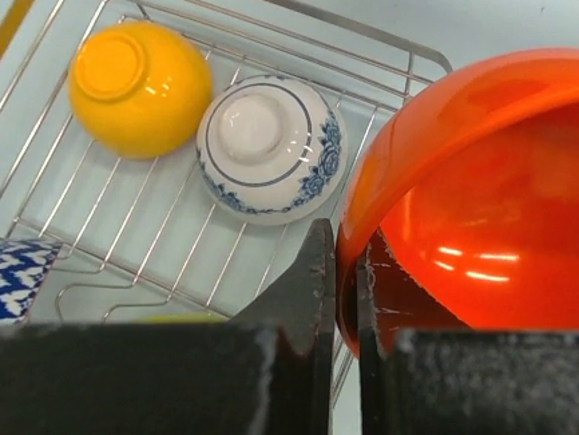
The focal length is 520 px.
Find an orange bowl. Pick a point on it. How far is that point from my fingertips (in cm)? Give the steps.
Where the fingertips would meet: at (348, 233), depth ≈ 14.9 cm
Orange bowl: at (139, 87), depth ≈ 37.4 cm
Forward = object depth − fingertip depth = 37.4 − 14.9 = 22.5 cm
Right of the fingertips ≈ -15.3 cm
Down from the fingertips ≈ -7.8 cm
Distance = √(forward² + right² + down²) = √(22.5² + (-15.3)² + (-7.8)²) = 28.3 cm
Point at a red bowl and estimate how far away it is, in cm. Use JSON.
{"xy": [551, 194], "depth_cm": 17.8}
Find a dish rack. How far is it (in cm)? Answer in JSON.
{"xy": [143, 201], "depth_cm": 42.8}
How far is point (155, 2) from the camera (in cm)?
46.8
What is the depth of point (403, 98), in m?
0.433
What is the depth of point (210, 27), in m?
0.459
